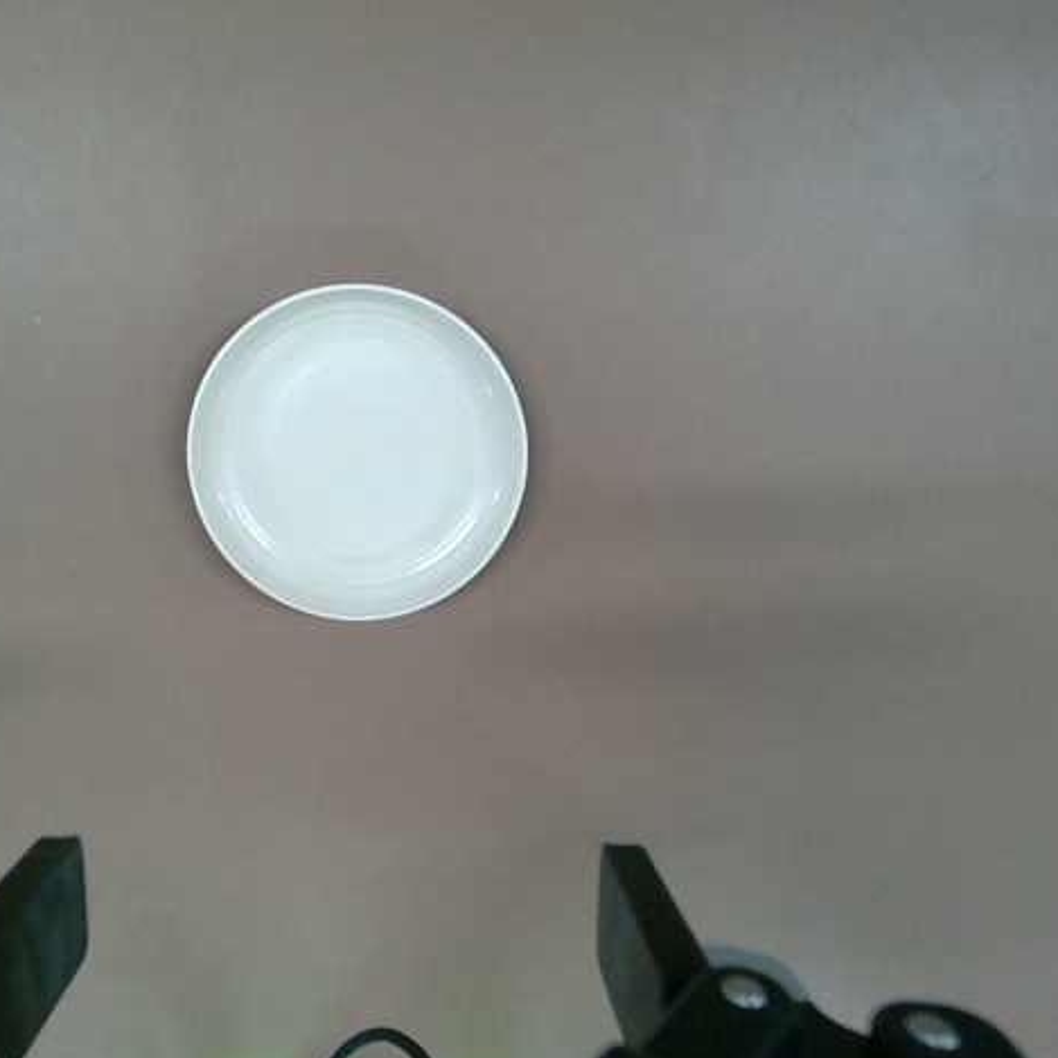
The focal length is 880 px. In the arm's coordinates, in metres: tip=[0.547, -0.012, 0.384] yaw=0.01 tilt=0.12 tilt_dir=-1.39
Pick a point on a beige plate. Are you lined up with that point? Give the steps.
Beige plate: pixel (357, 452)
Going straight down, the gripper lands at: (370, 498)
Gap right in the picture ≈ -0.007 m
Gap up in the picture ≈ 0.028 m
Picture right, in the arm's axes = (cos(yaw), sin(yaw)) = (cos(0.01), sin(0.01)) = (1.000, 0.010)
Picture up, in the arm's axes = (-sin(yaw), cos(yaw)) = (-0.010, 1.000)
Move = gap right × picture right + gap up × picture up = -0.007 × (1.000, 0.010) + 0.028 × (-0.010, 1.000) = (-0.007, 0.028) m
Goal = tip + move = (0.547, -0.012) + (-0.007, 0.028) = (0.540, 0.016) m
Length of the move = √((-0.007)² + 0.028²) = 0.029 m
Lined up (within 0.02 m)? 0.029 ≥ 0.02, so no
